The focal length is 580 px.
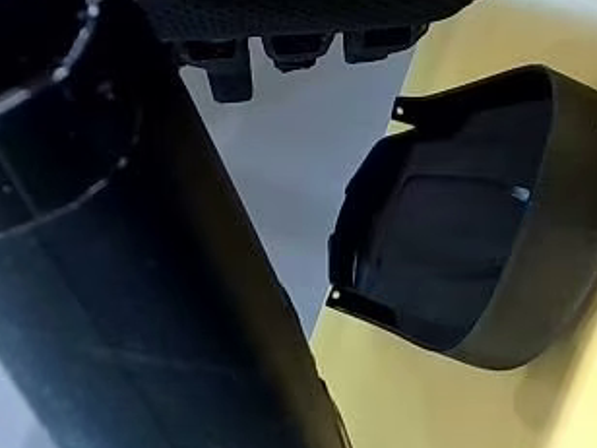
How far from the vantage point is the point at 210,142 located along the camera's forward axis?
65 mm

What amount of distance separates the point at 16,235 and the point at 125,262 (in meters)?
0.01

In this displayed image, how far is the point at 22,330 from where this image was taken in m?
0.06

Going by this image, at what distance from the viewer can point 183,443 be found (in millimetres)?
67

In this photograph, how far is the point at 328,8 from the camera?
72mm

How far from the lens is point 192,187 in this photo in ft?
0.20

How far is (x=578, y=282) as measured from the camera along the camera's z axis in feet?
0.76

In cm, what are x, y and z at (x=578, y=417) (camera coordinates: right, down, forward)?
(10.1, 7.0, 23.5)

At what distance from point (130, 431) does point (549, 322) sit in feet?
0.66

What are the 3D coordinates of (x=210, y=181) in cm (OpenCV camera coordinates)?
(-1.0, -0.5, 6.3)

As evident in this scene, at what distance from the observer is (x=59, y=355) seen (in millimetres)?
60

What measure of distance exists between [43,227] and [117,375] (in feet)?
0.06

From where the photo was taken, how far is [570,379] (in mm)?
245

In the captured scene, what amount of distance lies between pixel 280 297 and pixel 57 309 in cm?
2.7

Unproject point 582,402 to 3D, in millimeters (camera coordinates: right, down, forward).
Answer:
(103, 65, 236)

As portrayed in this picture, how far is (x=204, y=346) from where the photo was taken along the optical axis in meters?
0.06
